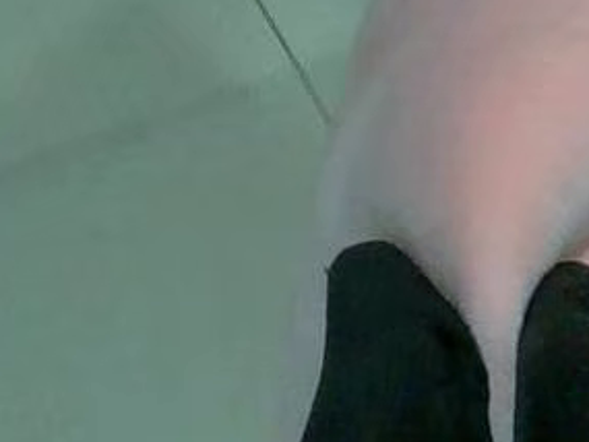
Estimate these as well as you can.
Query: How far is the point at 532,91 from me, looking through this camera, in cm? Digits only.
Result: 9.6
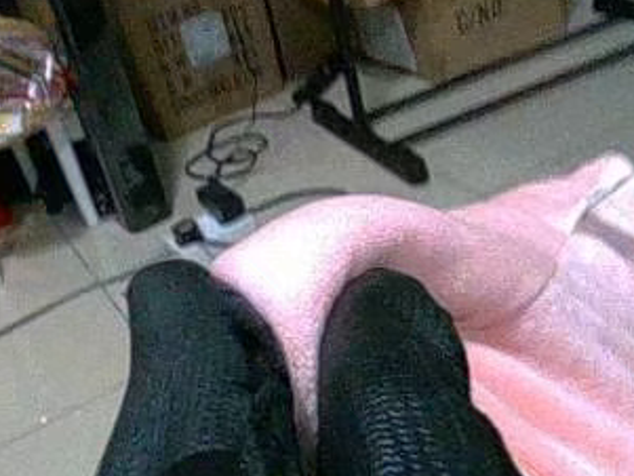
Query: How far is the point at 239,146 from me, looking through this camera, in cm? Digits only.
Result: 154.4
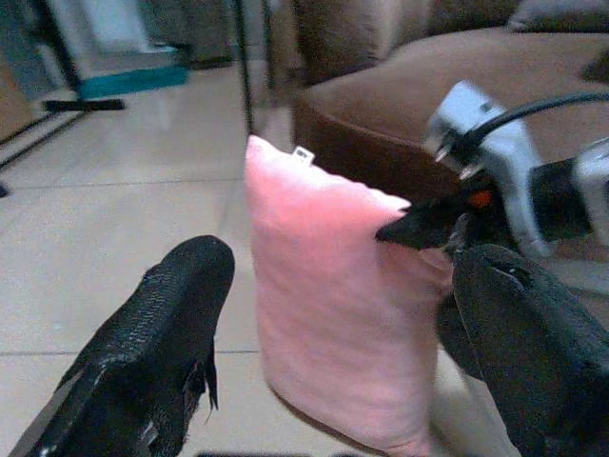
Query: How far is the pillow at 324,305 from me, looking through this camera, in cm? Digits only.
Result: 44.7
